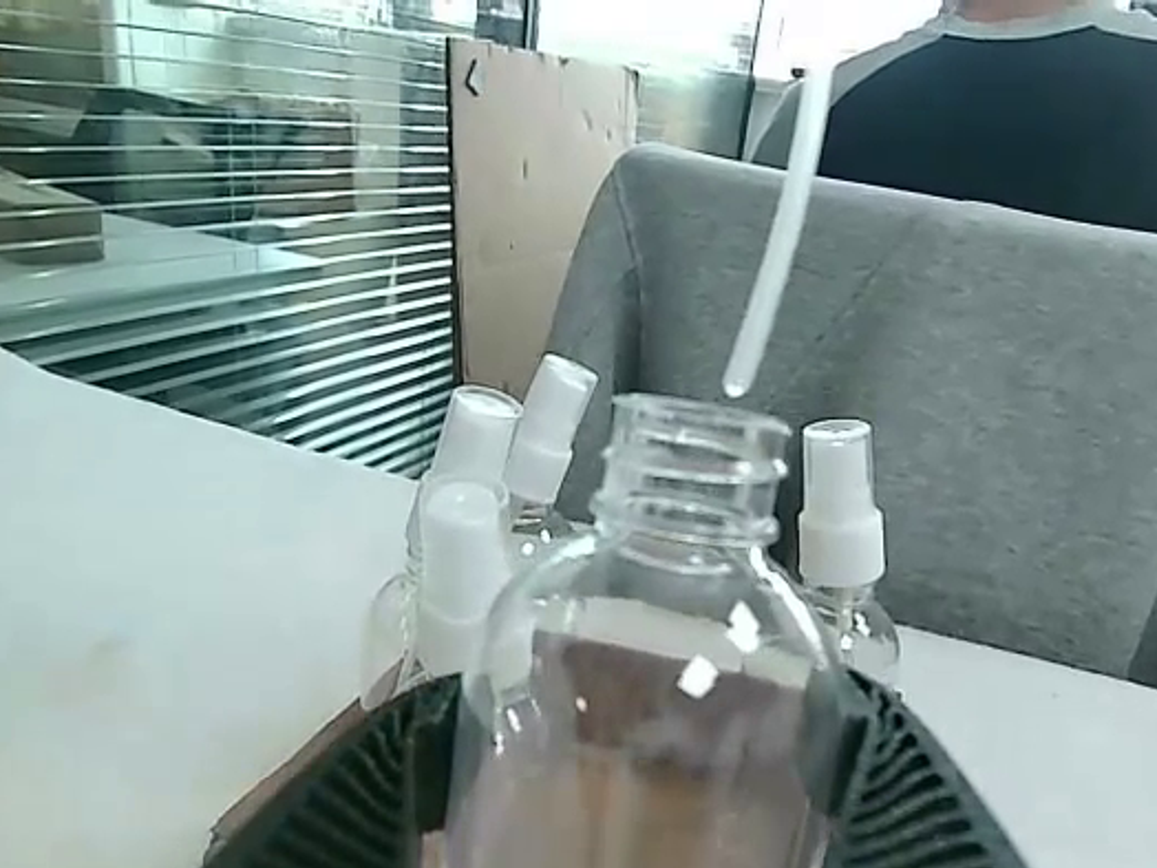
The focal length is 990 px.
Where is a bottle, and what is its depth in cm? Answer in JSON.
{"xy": [840, 524], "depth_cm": 26.2}
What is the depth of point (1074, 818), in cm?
36.3
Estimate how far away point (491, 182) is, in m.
1.281
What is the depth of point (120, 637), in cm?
40.6
